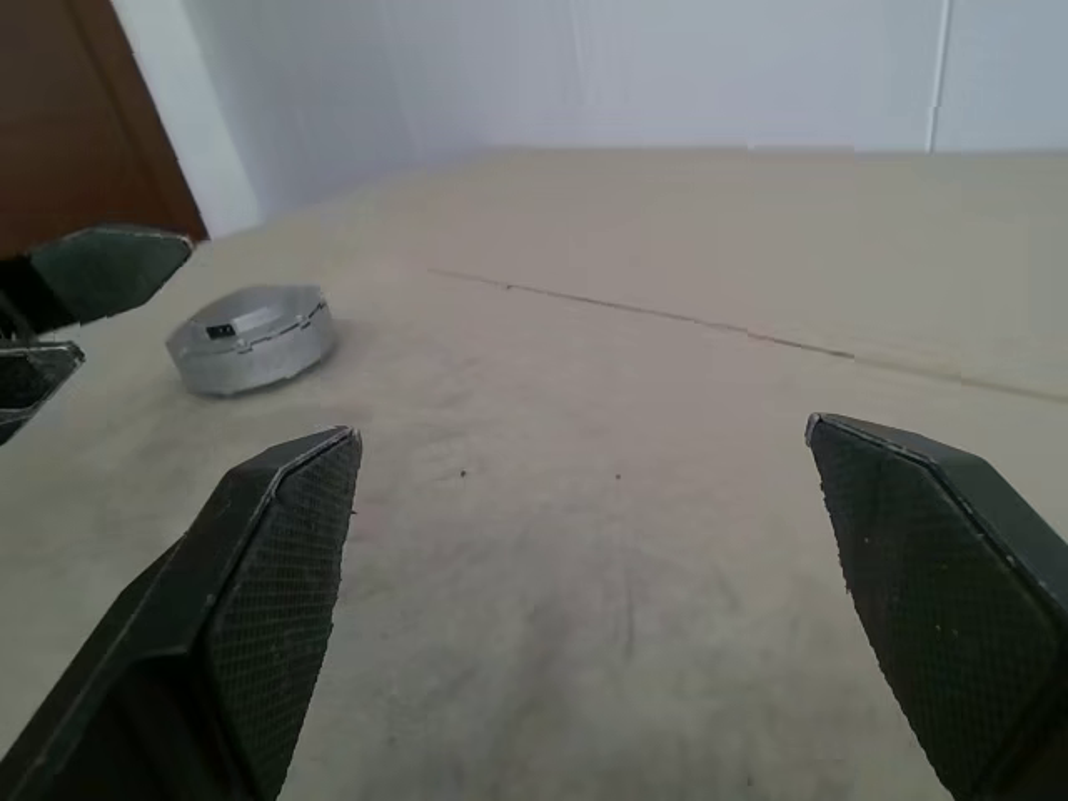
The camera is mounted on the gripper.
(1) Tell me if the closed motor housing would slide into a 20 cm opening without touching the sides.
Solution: Yes.
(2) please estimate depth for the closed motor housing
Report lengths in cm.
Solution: Roughly 35 cm from the viewpoint.
